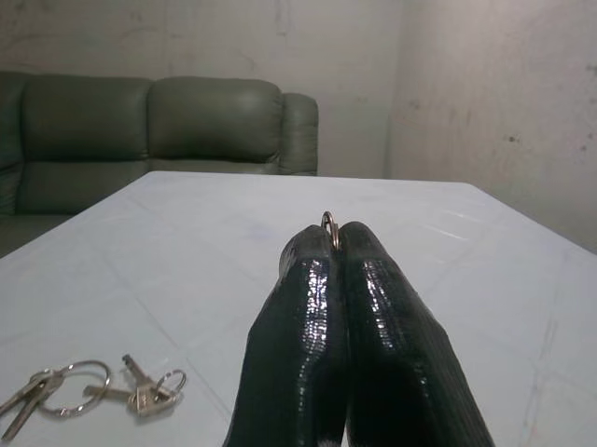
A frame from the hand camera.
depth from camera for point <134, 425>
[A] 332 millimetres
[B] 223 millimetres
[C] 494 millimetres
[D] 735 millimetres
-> [B]
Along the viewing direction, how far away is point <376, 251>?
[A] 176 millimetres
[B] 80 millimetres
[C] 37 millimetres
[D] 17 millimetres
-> [B]
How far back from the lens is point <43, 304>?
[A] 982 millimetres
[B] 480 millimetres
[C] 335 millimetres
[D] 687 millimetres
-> [C]
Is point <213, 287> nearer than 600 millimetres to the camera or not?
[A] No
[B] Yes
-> [B]
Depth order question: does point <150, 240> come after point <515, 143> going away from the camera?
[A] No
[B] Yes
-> [A]
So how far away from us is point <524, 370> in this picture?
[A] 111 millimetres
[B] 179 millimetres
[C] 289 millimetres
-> [C]
